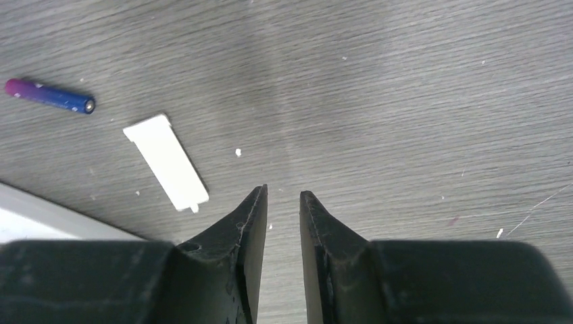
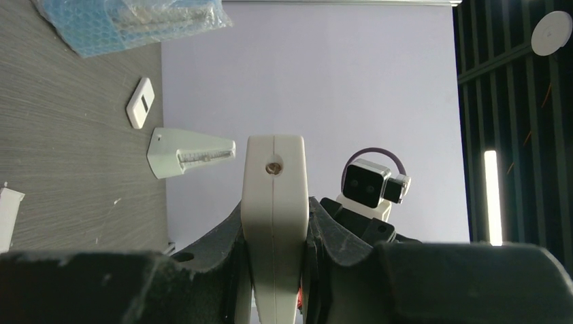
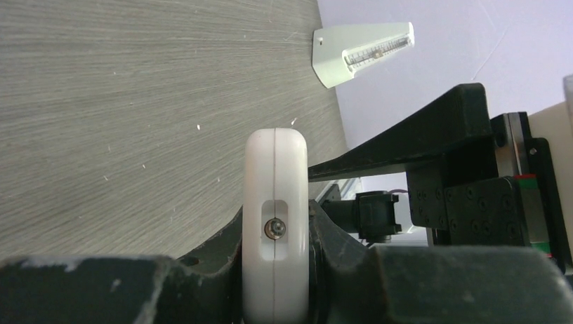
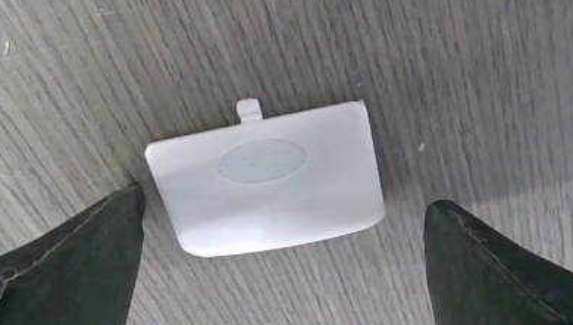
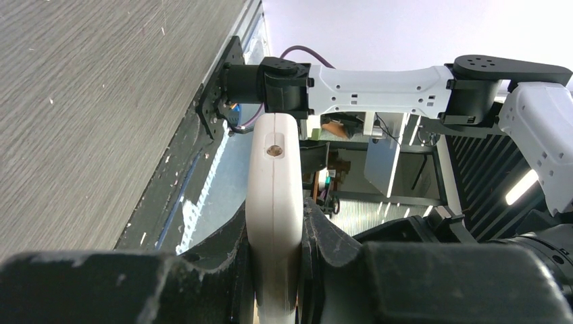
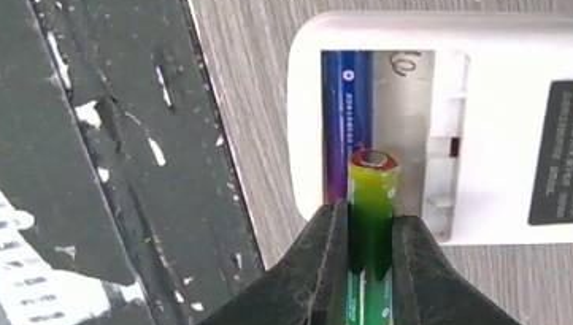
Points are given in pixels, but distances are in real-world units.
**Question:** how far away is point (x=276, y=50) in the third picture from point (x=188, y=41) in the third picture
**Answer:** 20.9 centimeters

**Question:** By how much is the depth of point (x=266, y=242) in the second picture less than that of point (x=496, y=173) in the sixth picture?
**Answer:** 4.8 centimeters

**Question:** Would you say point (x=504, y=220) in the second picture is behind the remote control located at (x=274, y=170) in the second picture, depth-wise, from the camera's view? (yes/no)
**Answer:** Yes

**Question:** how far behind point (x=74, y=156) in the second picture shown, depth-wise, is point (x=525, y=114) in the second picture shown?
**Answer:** 165.7 centimeters

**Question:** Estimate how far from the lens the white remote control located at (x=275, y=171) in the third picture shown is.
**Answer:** 8.1 centimeters

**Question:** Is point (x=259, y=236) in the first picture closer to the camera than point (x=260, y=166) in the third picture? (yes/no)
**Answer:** No

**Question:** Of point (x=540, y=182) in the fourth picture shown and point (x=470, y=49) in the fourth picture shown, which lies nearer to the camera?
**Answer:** Point (x=470, y=49) in the fourth picture shown

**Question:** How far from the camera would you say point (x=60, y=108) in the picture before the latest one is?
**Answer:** 20.6 centimeters

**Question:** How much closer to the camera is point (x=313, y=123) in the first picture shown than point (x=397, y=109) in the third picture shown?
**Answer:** 59.1 centimeters

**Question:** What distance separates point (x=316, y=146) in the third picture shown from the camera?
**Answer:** 61.1 centimeters

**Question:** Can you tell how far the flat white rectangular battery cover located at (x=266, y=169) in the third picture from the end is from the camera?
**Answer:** 14.1 centimeters

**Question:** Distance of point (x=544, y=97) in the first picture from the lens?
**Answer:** 15.5 centimeters

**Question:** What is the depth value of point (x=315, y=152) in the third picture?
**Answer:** 60.2 centimeters

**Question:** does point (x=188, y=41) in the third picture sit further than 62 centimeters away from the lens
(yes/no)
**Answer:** No

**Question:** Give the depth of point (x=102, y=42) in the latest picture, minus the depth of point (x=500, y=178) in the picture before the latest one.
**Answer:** -303.1 centimeters

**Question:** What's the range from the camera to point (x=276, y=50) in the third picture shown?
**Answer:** 50.4 centimeters

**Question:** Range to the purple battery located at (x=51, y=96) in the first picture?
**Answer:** 16.0 centimeters

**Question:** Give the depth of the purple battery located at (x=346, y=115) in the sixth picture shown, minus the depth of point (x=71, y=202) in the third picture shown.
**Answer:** -6.8 centimeters

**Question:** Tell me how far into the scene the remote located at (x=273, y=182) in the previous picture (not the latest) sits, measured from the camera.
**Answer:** 8.4 centimeters

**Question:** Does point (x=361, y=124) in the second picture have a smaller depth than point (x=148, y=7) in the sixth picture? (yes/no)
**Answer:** No

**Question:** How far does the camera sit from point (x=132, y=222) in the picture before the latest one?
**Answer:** 29.0 centimeters

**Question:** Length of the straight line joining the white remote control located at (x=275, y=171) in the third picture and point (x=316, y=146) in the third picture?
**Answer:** 53.5 centimeters

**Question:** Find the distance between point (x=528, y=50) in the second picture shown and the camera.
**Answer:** 203.1 centimeters

